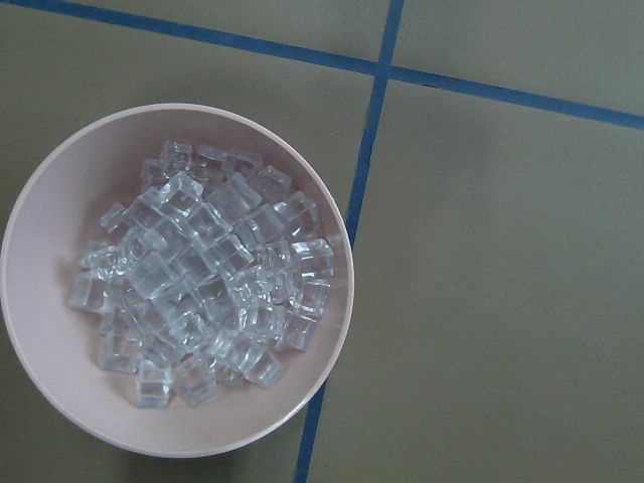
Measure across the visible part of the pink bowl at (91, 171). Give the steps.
True span ≈ 20.1 cm
Edges: (177, 104), (177, 456)
Span in the image = 456 - 104 = 352 px
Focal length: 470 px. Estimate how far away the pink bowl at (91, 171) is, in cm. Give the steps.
Depth = focal length * true span / span in the image = 470 * 20.1 / 352 = 26.8 cm
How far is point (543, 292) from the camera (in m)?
0.359
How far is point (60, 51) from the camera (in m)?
0.353
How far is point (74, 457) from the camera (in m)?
0.363
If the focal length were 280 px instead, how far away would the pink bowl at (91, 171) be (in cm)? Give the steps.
Depth = focal length * true span / span in the image = 280 * 20.1 / 352 = 16.0 cm
